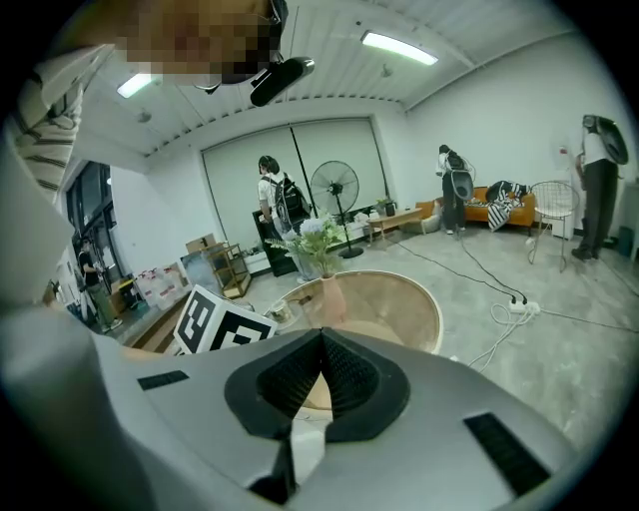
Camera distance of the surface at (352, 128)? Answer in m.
Looks like 2.53 m.
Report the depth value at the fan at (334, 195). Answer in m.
It's about 2.07 m away.
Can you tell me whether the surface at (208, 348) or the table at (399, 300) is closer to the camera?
It's the surface at (208, 348).
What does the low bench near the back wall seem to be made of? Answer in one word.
Wood
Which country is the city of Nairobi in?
Nairobi is in Kenya.
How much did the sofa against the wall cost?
I can't tell what the sofa cost from a photo.
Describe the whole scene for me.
This is a wide fisheye view of a bright room with white walls and a grey floor, seen from just behind a gripper. A round table is in front of the gripper, with flowers and a black-and-white marker cube nearby. Several people stand around the room, and there is a standing fan, a sofa and a low bench further back.
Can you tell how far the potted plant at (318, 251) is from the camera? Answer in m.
0.45 m, roughly.
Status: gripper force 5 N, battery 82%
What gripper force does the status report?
The reported gripper force is 5 N.
